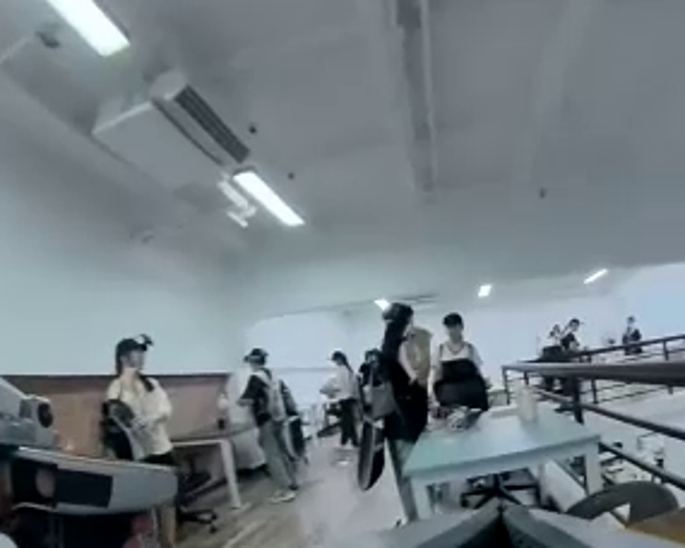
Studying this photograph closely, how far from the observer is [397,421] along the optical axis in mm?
1978

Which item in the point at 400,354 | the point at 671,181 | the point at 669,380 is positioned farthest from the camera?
the point at 671,181

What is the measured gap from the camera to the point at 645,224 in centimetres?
345.0

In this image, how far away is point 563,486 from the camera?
1.81m

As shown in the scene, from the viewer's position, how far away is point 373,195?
4.55 metres

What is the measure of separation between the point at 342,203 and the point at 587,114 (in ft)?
9.78

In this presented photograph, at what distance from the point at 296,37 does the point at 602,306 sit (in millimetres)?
4884

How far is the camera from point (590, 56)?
2.31 m

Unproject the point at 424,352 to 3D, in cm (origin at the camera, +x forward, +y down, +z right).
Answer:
(206.1, 45.1, 45.4)

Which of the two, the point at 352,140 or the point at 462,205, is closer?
the point at 352,140

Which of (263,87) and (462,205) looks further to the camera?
(462,205)

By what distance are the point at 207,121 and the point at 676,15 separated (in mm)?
3354

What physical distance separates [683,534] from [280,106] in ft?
11.75

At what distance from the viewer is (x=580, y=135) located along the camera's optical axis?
315.6 centimetres

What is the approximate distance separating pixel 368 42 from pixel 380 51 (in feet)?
0.36

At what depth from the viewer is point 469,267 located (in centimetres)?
429.7

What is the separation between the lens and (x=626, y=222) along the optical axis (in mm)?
3552

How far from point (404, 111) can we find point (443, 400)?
2.41m

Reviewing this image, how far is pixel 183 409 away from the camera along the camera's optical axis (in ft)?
13.79

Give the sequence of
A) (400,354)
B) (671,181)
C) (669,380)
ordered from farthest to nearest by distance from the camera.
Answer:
(671,181), (400,354), (669,380)

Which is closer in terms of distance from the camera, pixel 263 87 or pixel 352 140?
pixel 263 87

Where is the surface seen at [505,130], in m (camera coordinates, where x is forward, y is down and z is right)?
(3.410, -1.533, 1.548)

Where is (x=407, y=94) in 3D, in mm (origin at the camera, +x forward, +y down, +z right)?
(2925, -1479, 440)
